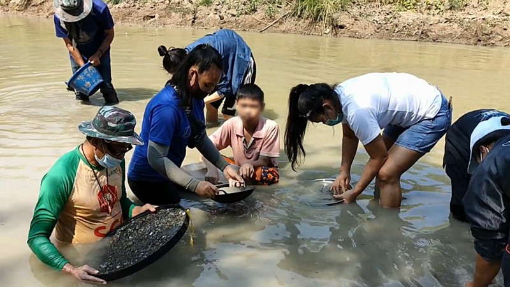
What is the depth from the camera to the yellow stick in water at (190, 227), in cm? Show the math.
Edge pixels: (188, 208), (192, 245)
True span across the line of sight ≈ 24.5 cm
Apparent span = √((192 - 188)² + (245 - 208)²) = 37 px
Focal length ≈ 470 px
Depth = focal length · true span / apparent span = 470 · 24.5 / 37 = 311.2 cm
